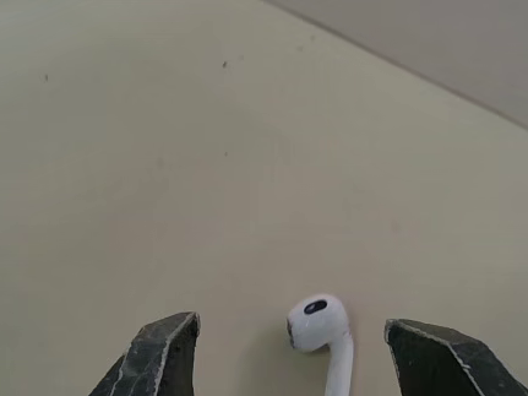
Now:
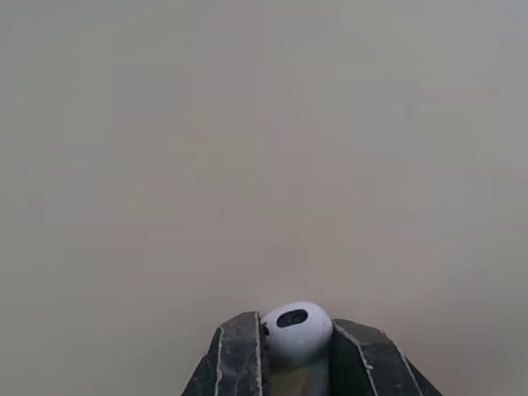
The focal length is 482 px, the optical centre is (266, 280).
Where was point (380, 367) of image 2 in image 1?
on the gripper
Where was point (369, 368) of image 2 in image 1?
on the gripper
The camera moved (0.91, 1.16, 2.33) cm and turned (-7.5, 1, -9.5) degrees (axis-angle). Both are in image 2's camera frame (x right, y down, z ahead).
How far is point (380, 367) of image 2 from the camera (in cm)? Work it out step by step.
Match in image 1: it moves with the camera, so can't triangulate
Depth ≈ 7.4 cm
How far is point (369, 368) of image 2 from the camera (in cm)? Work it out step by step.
Match in image 1: it moves with the camera, so can't triangulate
Depth ≈ 7.4 cm
